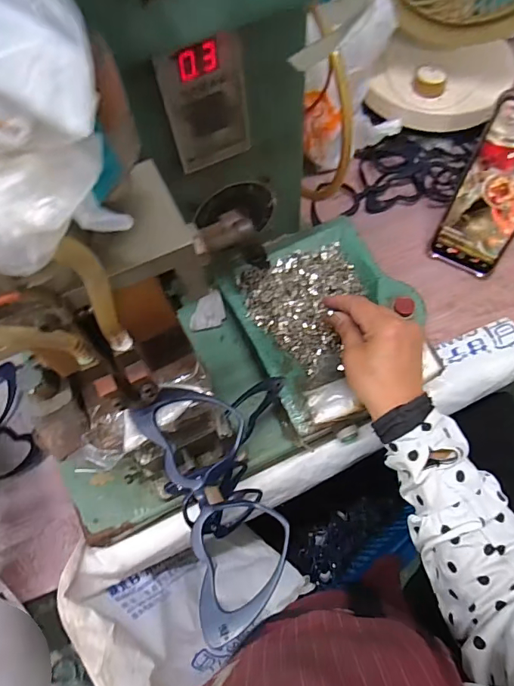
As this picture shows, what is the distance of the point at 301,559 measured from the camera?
0.919 metres

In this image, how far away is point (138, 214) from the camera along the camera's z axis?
214mm

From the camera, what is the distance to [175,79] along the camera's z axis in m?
0.289

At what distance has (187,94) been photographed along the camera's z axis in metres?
0.299

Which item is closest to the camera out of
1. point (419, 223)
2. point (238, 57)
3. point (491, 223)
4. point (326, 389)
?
point (238, 57)

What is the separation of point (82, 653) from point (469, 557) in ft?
1.058

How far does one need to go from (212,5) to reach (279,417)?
302 mm

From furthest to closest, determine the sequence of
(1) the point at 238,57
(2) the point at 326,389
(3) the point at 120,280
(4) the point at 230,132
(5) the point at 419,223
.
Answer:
(5) the point at 419,223 → (2) the point at 326,389 → (4) the point at 230,132 → (1) the point at 238,57 → (3) the point at 120,280

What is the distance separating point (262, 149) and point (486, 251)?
0.291m

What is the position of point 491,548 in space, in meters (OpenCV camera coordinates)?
(0.179, 0.156, 0.314)

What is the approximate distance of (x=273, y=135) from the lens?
35.1cm

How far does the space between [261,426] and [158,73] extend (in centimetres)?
27.7

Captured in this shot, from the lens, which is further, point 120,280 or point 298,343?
point 298,343

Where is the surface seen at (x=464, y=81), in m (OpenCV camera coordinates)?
(0.252, -0.309, 0.566)

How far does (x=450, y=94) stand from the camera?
21.91 inches

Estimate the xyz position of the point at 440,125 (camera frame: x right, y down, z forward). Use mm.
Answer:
(221, -255, 558)

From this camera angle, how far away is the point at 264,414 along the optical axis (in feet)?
1.391

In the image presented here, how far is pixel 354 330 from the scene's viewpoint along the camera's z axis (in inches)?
15.25

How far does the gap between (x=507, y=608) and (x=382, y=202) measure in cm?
45.1

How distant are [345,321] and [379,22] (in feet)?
1.098

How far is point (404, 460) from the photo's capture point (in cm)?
34.5

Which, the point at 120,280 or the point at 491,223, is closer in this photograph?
the point at 120,280

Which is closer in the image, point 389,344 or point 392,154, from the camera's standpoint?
point 389,344
